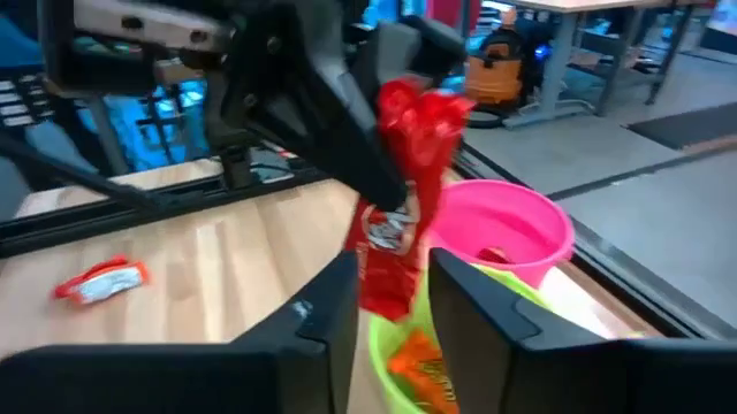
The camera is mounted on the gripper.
Before grasping the pink cup at column 498, row 217, should you move the gripper right? Reply YES or NO.

YES

Am I, at my fingertips, closer than 10 centimetres to the red candy at column 420, row 116? Reply YES or NO.

YES

would 70 centimetres of forward travel leave the gripper short of the pink cup at column 498, row 217
Reply YES or NO.

NO

